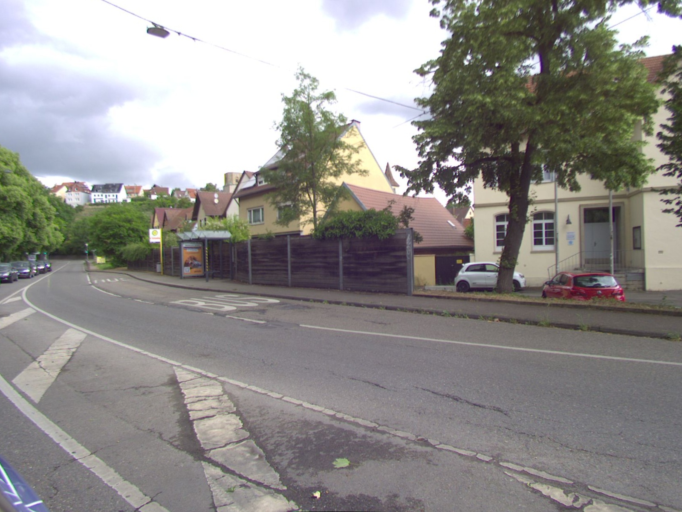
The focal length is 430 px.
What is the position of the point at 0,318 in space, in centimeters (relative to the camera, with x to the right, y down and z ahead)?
(-896, 160, 1111)

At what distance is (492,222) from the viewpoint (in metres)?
24.6

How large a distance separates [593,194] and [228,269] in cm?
2033

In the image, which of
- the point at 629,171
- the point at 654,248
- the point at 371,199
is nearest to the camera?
the point at 629,171

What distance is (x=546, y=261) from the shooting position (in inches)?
929

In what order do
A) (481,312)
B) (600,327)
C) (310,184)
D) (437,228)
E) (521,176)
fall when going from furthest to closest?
1. (437,228)
2. (310,184)
3. (521,176)
4. (481,312)
5. (600,327)

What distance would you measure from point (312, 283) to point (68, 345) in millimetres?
9723

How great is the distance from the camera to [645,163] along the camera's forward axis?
486 inches

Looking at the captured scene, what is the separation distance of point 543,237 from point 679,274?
6.26 meters

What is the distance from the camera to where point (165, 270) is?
3163 centimetres

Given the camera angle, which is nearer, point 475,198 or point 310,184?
point 310,184

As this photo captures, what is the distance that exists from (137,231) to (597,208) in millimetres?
45070

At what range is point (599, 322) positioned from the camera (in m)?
8.22

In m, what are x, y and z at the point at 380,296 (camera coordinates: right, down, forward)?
(1.27, 1.26, 13.66)

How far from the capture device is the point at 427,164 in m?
15.0

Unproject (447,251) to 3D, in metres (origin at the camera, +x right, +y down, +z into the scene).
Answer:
(7.92, -0.34, 31.66)

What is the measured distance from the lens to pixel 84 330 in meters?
9.21

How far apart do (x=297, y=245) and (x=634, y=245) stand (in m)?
17.3

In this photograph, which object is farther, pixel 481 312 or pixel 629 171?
pixel 629 171

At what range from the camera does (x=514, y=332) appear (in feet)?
26.5

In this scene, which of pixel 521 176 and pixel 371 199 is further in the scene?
pixel 371 199

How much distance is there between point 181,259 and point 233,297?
11454mm

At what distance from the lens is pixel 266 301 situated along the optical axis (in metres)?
14.4
